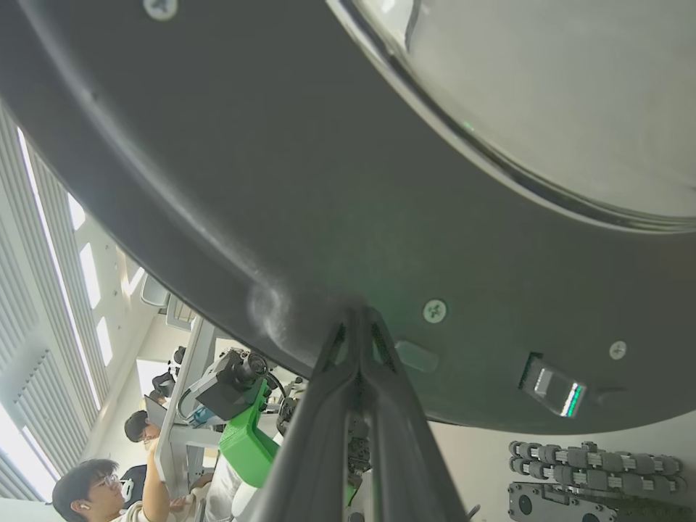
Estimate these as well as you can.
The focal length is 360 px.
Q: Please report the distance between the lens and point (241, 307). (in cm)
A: 10.5 centimeters from the camera.
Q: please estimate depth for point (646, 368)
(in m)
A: Roughly 0.140 meters from the viewpoint.
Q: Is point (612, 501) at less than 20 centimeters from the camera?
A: No.
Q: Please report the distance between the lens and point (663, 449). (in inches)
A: Point (663, 449) sits about 13.6 inches away.
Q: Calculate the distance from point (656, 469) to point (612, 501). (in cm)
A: That's roughly 5.1 centimeters.
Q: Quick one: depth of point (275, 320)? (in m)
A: I'd estimate 0.107 meters.
